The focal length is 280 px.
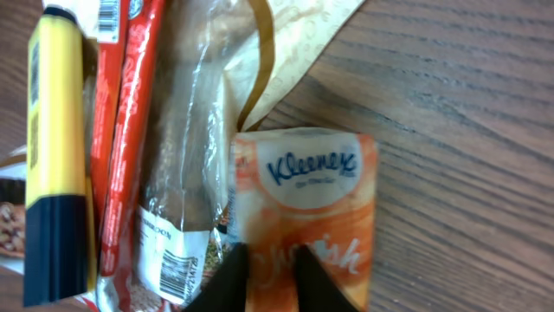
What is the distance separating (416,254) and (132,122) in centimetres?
12.4

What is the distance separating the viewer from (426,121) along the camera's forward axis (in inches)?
4.53

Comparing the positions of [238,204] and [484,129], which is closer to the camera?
[238,204]

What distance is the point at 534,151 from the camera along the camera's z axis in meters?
0.11

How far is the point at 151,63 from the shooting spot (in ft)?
0.31

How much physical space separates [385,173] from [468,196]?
33 mm

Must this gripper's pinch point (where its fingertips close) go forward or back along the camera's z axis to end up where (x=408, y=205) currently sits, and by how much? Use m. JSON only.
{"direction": "forward", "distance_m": 0.024}

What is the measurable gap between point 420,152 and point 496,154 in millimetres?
28

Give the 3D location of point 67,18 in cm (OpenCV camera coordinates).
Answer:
(-8.6, -5.7, 11.6)

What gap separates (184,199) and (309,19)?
8.4 centimetres

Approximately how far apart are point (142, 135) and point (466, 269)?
13.9 centimetres

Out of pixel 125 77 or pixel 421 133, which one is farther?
pixel 421 133

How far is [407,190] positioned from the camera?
119 mm

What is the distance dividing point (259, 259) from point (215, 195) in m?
0.04

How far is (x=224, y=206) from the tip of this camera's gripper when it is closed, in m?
0.03

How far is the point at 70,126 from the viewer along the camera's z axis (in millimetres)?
104

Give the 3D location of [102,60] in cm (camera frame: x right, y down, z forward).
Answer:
(-6.2, -3.4, 10.1)

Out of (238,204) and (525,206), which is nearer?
(238,204)

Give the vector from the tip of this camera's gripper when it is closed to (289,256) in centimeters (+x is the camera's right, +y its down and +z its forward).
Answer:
(0.5, -0.3, -0.8)

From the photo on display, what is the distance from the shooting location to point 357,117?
0.12m

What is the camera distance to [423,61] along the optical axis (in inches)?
4.47

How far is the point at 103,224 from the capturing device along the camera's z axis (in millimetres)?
100

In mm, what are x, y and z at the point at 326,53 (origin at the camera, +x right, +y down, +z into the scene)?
(23, -44, 121)

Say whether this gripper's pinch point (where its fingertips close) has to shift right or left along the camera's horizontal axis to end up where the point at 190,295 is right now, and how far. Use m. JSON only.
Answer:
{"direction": "left", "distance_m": 0.034}

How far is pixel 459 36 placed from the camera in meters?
0.11
